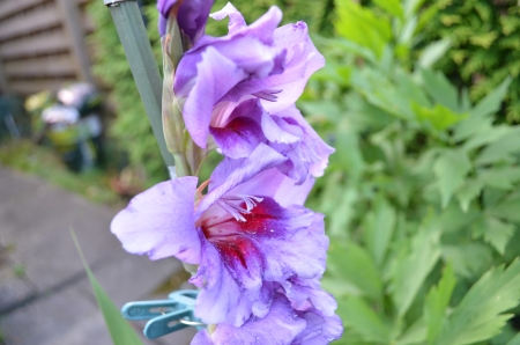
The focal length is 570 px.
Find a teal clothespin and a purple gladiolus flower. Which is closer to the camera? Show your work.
Teal clothespin: at (165, 314), depth ≈ 32.5 cm
Purple gladiolus flower: at (230, 234), depth ≈ 28.6 cm
Comparison: 28.6 < 32.5
Answer: purple gladiolus flower
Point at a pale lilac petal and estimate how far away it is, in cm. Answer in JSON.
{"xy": [208, 92], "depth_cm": 25.1}
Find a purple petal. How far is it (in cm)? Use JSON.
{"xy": [254, 256], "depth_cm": 27.0}
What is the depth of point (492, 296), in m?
0.367
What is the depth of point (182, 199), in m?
0.252
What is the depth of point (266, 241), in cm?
27.5
